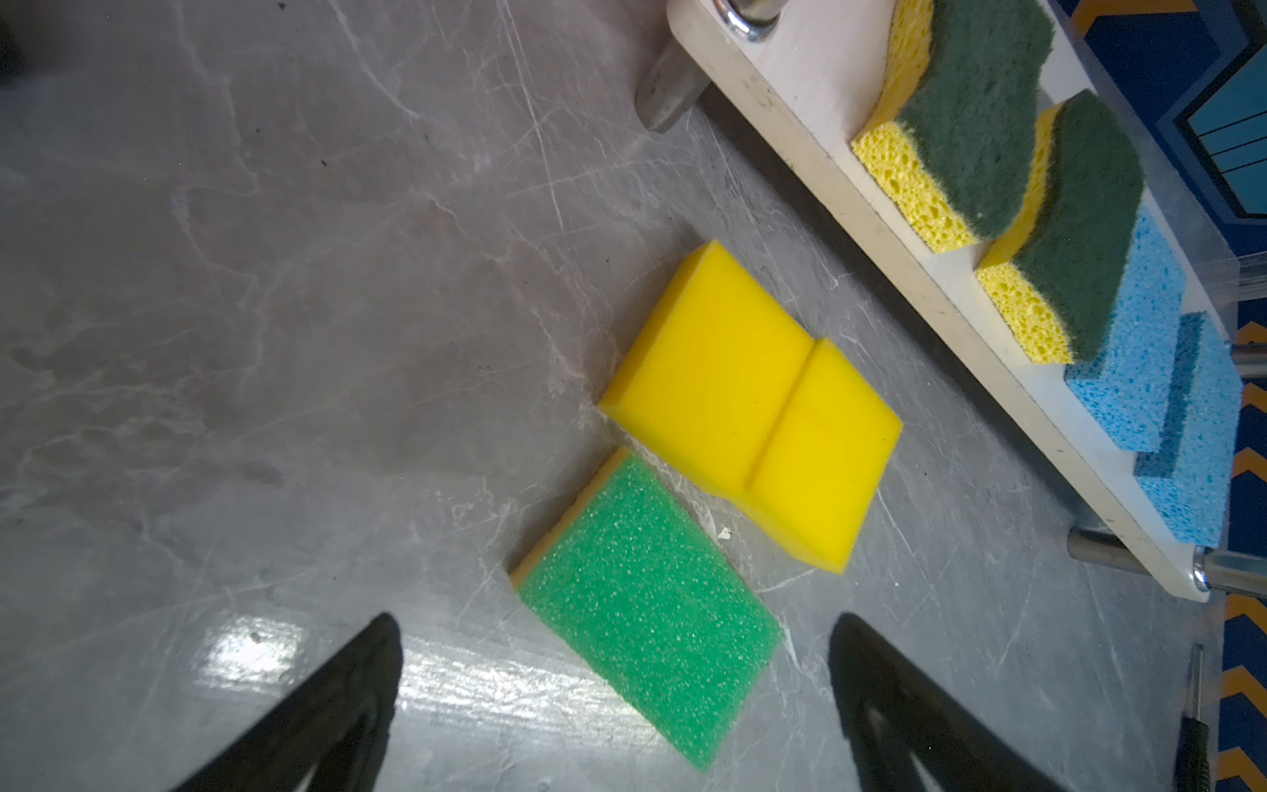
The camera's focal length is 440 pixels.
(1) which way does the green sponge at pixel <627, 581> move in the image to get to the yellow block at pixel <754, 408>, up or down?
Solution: up
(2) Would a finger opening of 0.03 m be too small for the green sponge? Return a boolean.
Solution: true
